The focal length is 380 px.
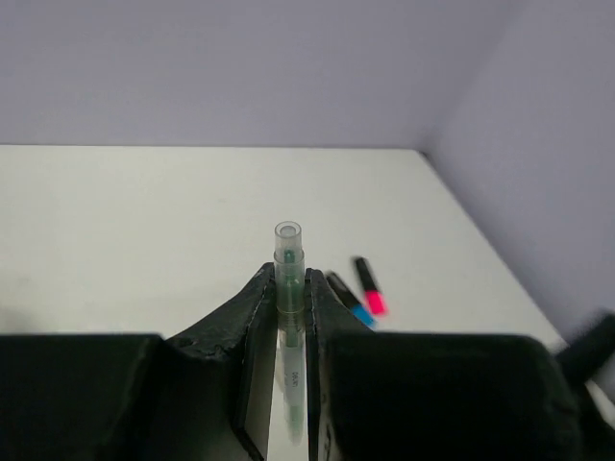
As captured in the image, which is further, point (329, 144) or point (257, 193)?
point (329, 144)

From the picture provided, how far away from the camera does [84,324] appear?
449 mm

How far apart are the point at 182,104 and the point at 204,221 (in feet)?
0.689

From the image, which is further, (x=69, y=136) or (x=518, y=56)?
(x=518, y=56)

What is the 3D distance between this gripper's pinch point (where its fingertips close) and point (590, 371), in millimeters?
194

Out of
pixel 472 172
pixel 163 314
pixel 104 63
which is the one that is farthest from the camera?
pixel 472 172

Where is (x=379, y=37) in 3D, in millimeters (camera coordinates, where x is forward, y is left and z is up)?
(666, -127, 348)

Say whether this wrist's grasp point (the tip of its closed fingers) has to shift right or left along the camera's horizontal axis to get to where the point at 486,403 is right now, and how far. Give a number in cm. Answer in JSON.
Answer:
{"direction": "right", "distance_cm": 2.1}

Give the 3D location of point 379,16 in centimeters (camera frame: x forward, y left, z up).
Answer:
(63.5, -12.1, 36.9)

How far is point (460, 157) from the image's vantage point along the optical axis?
87.5 cm

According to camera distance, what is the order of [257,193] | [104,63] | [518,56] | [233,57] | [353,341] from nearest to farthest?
[353,341] < [104,63] < [233,57] < [257,193] < [518,56]

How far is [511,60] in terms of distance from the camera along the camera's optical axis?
73.9 centimetres

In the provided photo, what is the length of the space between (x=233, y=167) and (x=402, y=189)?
0.361 meters

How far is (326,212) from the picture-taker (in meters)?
0.701

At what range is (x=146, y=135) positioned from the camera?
66.4 cm

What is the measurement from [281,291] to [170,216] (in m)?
0.509

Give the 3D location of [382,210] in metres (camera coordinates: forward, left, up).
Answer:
(0.751, -0.150, 0.046)

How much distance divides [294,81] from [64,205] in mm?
427

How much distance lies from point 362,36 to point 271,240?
15.35 inches

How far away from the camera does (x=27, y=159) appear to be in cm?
58.3

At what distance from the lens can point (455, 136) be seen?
2.899ft

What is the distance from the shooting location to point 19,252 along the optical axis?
1.588 feet

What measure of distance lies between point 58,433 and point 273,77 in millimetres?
695

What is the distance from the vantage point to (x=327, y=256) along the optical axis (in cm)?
63.0

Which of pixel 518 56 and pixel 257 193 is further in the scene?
pixel 518 56

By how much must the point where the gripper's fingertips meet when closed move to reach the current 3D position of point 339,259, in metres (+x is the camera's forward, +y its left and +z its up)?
(0.484, -0.060, -0.027)

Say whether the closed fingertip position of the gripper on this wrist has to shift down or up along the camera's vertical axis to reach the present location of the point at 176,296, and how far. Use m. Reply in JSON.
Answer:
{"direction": "down", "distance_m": 0.067}
